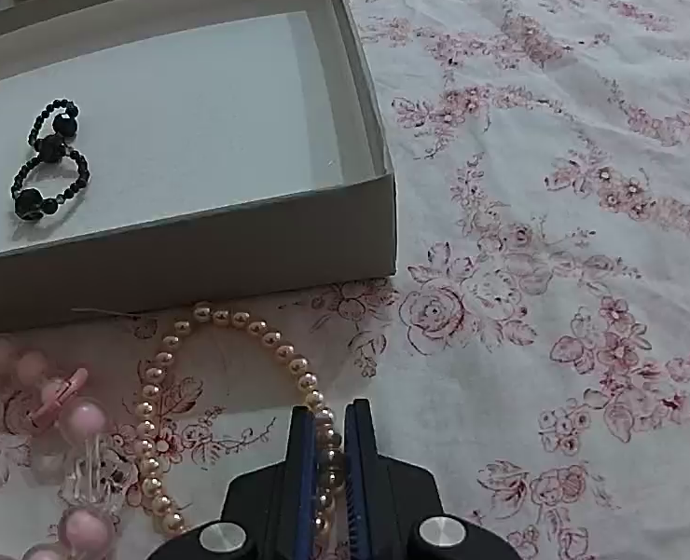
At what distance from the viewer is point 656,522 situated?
10.6 centimetres

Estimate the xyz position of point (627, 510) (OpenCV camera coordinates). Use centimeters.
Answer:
(6.3, 5.1, 10.9)

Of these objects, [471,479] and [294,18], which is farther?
[294,18]

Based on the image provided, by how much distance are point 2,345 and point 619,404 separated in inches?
6.48

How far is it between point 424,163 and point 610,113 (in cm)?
8.1

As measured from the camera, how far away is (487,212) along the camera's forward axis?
16.9 cm

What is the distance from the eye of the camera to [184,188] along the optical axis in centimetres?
18.6

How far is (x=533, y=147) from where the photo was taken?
0.613ft

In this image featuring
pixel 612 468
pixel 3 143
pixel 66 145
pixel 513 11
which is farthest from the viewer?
pixel 513 11

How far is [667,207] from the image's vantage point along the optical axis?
0.165m

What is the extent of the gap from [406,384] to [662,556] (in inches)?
2.91

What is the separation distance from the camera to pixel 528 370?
0.135 m

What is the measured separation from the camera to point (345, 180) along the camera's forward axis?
0.179 m

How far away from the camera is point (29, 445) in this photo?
131 millimetres

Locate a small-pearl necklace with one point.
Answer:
(239, 412)

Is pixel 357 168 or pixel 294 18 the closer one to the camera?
pixel 357 168

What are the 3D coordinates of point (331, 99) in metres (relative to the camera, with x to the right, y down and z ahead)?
(-0.005, -0.068, 0.210)

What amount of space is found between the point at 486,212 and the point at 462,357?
0.051m
